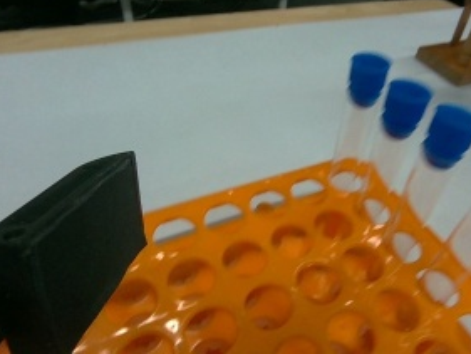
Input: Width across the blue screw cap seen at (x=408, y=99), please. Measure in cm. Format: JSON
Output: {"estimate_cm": 1.3}
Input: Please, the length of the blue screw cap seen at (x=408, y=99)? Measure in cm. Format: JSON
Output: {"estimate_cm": 2.2}
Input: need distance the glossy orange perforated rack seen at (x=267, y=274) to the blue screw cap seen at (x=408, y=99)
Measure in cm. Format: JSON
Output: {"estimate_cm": 8.7}
